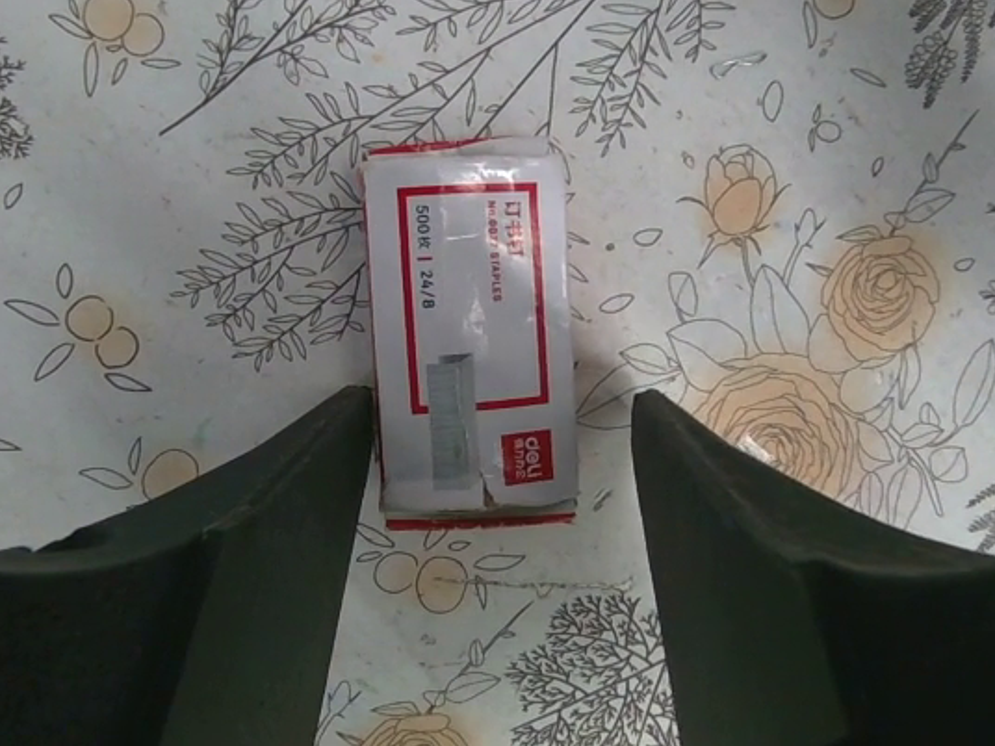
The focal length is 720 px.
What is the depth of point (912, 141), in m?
0.16
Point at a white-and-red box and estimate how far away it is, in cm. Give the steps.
Position in the image: (465, 219)
Edges: (462, 143), (480, 521)
Apparent span = √((480 − 462)² + (521 − 143)²) = 378 px
Actual span ≈ 7.3 cm
Depth = focal length × actual span ÷ apparent span = 720 × 7.3 ÷ 378 = 13.9 cm
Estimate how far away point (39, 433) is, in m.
0.15
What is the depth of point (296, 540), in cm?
9.9
